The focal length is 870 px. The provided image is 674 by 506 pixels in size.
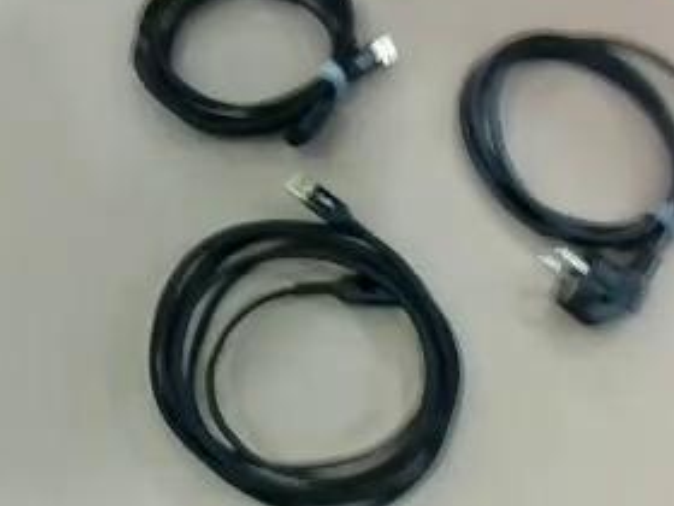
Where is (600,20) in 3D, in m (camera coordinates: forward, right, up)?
(0.553, 0.178, 0.156)

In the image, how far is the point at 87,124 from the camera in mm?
494

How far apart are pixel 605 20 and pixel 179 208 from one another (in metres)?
0.309

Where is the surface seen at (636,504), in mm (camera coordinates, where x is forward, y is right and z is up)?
(427, 161, -128)

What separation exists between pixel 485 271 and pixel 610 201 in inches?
3.69

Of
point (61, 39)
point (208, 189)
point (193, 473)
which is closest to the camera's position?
point (193, 473)

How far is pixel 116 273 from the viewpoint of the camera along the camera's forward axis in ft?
1.501

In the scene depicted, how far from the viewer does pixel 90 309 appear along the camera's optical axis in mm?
449

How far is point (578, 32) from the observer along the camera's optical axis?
54.6cm

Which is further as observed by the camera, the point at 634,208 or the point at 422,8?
the point at 422,8

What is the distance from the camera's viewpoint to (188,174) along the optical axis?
484 mm

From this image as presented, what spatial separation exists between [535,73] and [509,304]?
157 mm

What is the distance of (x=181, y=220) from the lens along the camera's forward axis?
0.473 m

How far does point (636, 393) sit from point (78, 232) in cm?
31.9

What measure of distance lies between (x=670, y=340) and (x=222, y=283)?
25.1 cm

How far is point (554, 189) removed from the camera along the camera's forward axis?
0.497 m

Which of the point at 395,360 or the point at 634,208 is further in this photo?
the point at 634,208

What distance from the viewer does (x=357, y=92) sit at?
514 mm

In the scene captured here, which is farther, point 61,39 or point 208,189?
point 61,39

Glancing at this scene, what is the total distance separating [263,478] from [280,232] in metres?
0.130

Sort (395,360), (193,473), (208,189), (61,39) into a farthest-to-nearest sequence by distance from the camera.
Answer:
1. (61,39)
2. (208,189)
3. (395,360)
4. (193,473)

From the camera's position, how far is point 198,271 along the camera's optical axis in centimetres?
44.8

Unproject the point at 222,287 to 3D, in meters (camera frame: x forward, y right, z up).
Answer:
(0.456, -0.060, -0.018)
